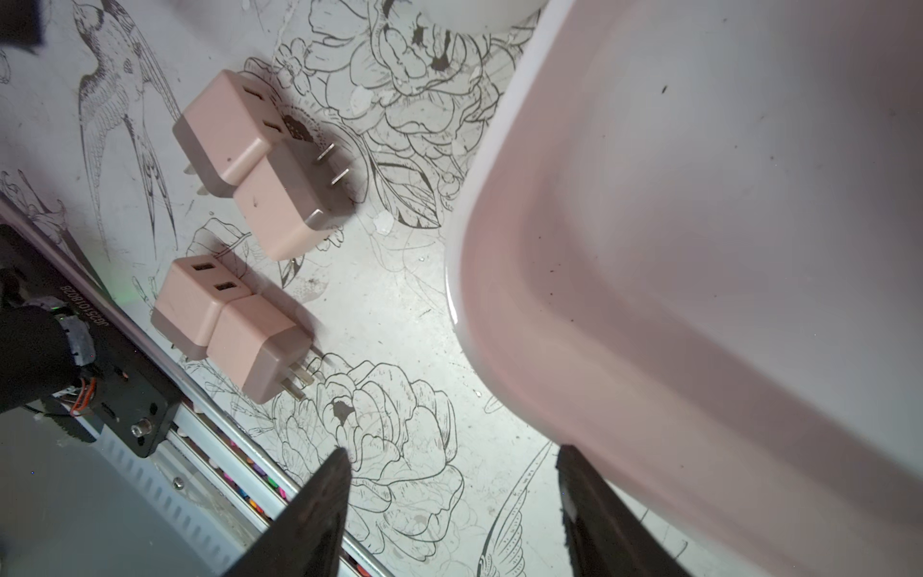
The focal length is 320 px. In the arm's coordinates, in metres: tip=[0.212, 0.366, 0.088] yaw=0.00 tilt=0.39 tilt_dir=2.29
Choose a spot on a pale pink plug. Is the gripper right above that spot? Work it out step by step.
Pale pink plug: pixel (257, 347)
Going straight down, the gripper lands at: (496, 360)
Error right in the image ≈ -0.126 m
Error up in the image ≈ 0.003 m
Image right, in the arm's axes = (cos(yaw), sin(yaw)) = (cos(0.00), sin(0.00)) = (1.000, 0.000)
Image up, in the arm's axes = (-sin(yaw), cos(yaw)) = (0.000, 1.000)
Move = error right × image right + error up × image up = -0.126 × (1.000, 0.000) + 0.003 × (0.000, 1.000) = (-0.126, 0.003) m
Goal = tip + move = (0.212, 0.366) + (-0.126, 0.003) = (0.086, 0.369) m
Distance to move = √((-0.126)² + 0.003²) = 0.126 m
Lined up (within 0.02 m)? 0.126 ≥ 0.02, so no
